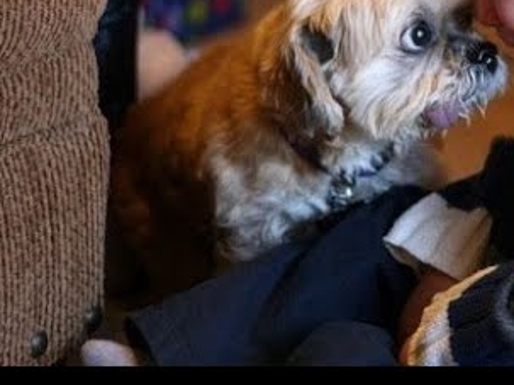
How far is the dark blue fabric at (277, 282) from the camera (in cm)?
142.1
